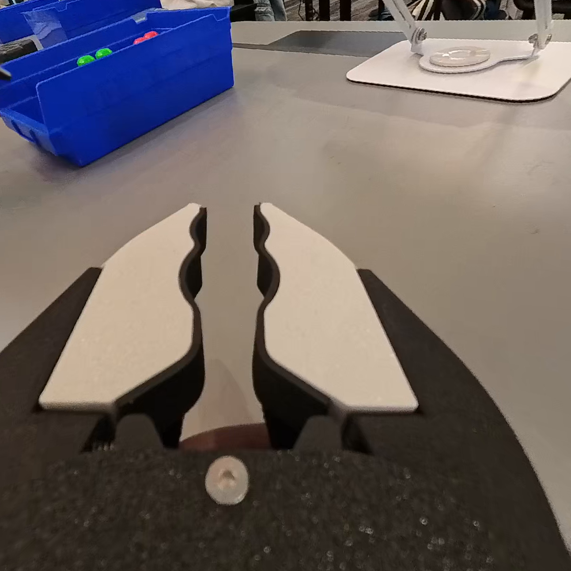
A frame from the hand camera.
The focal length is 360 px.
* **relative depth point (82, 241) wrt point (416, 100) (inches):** -4.1
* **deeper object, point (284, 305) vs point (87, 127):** point (87, 127)
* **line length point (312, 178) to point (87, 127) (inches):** 10.5
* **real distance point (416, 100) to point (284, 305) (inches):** 15.6
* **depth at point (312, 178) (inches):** 12.3
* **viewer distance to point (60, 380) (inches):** 2.5
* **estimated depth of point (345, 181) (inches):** 12.0
